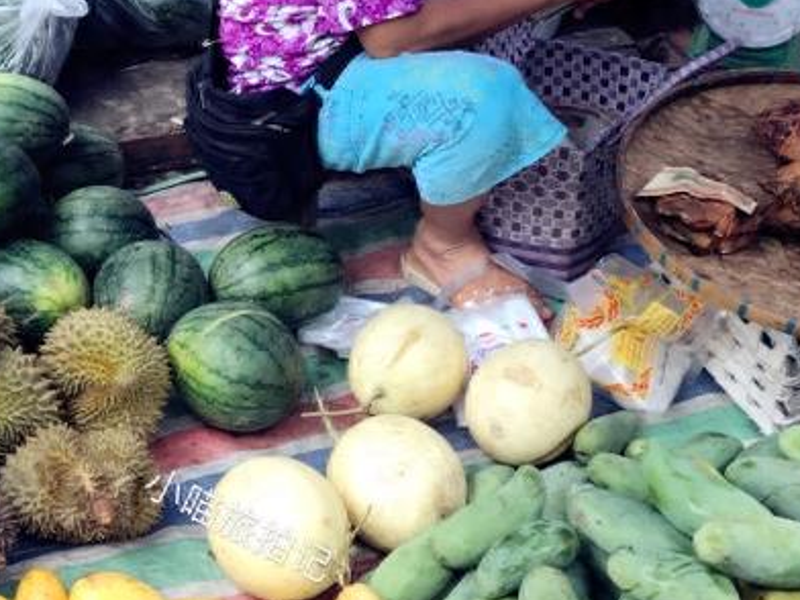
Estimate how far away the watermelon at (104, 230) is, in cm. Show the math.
Edge pixels: (57, 246), (140, 198)
True span: about 20.3 cm
Span in the image = sqrt((140 - 57)^2 + (246 - 198)^2) = 96 px
Focal length: about 1370 px
Distance from the camera = focal length * true span / span in the image = 1370 * 20.3 / 96 = 289.7 cm
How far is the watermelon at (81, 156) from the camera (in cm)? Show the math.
Edge pixels: (45, 170), (127, 170)
True span: about 18.9 cm
Span in the image = 127 - 45 = 82 px
Distance from the camera = focal length * true span / span in the image = 1370 * 18.9 / 82 = 315.8 cm
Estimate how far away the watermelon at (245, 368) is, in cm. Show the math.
Edge pixels: (170, 366), (306, 366)
True span: about 26.0 cm
Span in the image = 306 - 170 = 136 px
Distance from the camera = focal length * true span / span in the image = 1370 * 26.0 / 136 = 261.9 cm
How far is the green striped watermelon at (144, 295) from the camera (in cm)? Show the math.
Edge pixels: (111, 254), (202, 305)
True span: about 20.7 cm
Span in the image = sqrt((202 - 111)^2 + (305 - 254)^2) = 104 px
Distance from the camera = focal length * true span / span in the image = 1370 * 20.7 / 104 = 272.7 cm
